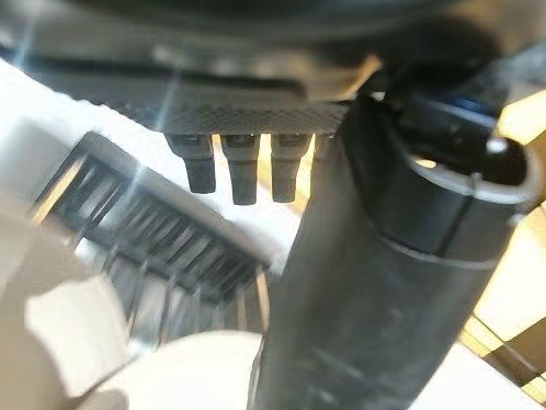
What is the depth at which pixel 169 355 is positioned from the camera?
19.0cm

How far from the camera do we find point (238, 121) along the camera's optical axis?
0.256 ft

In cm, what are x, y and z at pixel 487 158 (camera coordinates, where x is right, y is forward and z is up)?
(3.2, 5.0, 0.7)

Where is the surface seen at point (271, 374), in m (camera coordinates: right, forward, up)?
(0.000, 0.073, -0.038)

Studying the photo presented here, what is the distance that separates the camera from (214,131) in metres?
0.085

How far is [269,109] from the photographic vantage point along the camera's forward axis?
0.229 feet

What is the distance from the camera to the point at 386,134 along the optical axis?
0.154ft

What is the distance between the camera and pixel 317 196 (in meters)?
0.059

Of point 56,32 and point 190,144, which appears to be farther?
point 190,144

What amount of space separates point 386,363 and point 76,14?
0.073 m

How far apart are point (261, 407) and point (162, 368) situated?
0.425 ft

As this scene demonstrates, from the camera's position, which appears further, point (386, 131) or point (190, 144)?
point (190, 144)

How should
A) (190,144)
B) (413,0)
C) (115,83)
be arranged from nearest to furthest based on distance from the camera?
(413,0)
(115,83)
(190,144)

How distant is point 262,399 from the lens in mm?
77

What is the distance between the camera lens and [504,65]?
1.87 inches

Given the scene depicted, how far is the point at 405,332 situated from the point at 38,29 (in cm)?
7.3

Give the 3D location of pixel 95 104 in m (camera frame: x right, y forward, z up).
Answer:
(-0.035, 0.069, 0.020)

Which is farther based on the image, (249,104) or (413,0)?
(249,104)

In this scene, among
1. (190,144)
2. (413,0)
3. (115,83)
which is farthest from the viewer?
(190,144)

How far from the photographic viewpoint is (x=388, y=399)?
0.205 ft
